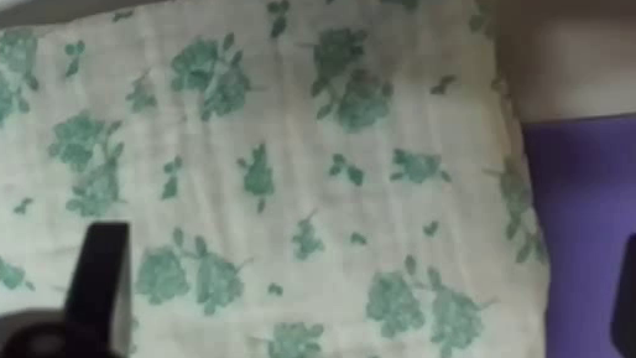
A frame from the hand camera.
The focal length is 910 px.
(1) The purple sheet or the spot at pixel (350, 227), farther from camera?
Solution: the purple sheet
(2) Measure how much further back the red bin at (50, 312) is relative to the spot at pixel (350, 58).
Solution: not in view
